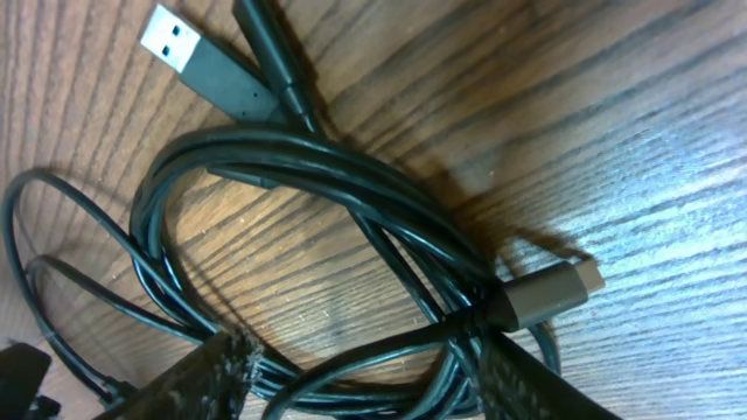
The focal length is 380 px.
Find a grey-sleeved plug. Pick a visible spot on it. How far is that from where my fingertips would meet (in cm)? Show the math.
Where the fingertips would meet: pixel (369, 347), depth ≈ 9.5 cm
Grey-sleeved plug: pixel (551, 291), depth ≈ 9.4 cm
Forward = object depth - fingertip depth = 9.4 - 9.5 = -0.1 cm
Right of the fingertips ≈ 4.5 cm
Down from the fingertips ≈ -1.4 cm
Distance = √(forward² + right² + down²) = √((-0.1)² + 4.5² + (-1.4)²) = 4.7 cm
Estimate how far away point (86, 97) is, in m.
0.127
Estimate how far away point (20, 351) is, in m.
0.153
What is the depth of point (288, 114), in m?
0.096
